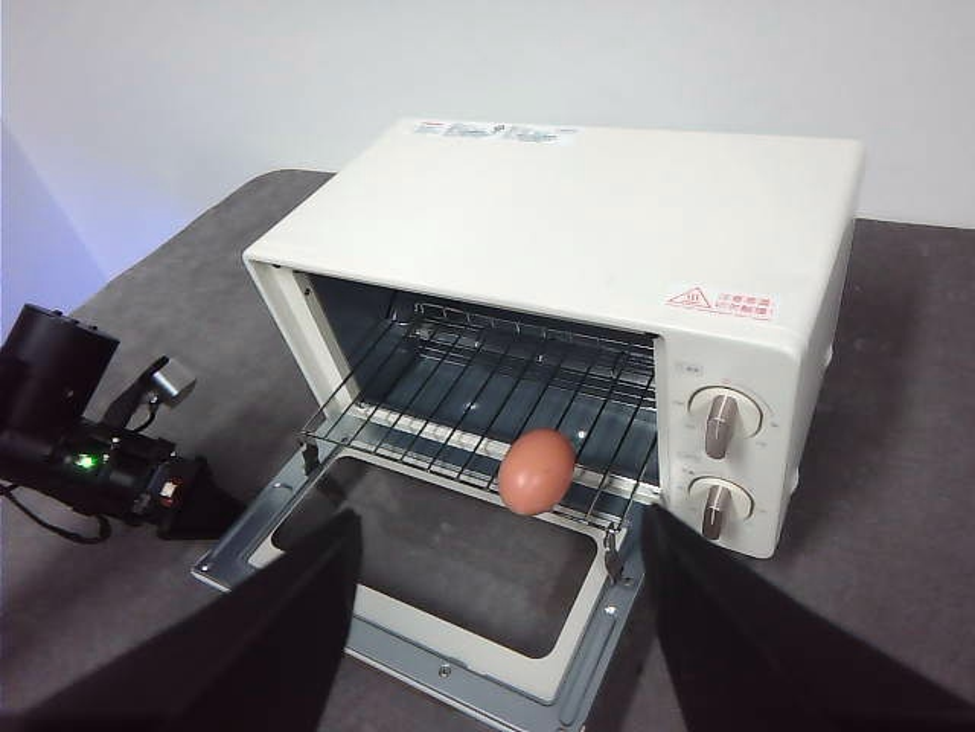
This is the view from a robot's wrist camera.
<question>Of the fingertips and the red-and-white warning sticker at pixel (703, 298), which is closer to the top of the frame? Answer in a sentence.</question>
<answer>The red-and-white warning sticker at pixel (703, 298) is closer to the top edge than the fingertips.</answer>
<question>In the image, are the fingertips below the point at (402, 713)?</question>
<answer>No.</answer>
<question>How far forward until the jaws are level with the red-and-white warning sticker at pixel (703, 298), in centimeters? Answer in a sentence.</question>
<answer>Projected onto the approach axis, the distance from the fingertips to the red-and-white warning sticker at pixel (703, 298) comes to 23.0 cm.</answer>
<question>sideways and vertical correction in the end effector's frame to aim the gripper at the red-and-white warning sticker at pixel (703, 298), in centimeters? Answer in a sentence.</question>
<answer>The sideways and vertical offset from the gripper's axis to the red-and-white warning sticker at pixel (703, 298) is 10.2 cm right and 2.2 cm down.</answer>
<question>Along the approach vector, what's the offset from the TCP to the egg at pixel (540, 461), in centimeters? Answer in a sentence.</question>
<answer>To be level with the egg at pixel (540, 461), the gripper must still advance 27.7 cm.</answer>
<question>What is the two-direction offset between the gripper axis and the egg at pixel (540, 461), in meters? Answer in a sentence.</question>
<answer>The sideways and vertical offset from the gripper's axis to the egg at pixel (540, 461) is 0.025 m right and 0.142 m down.</answer>
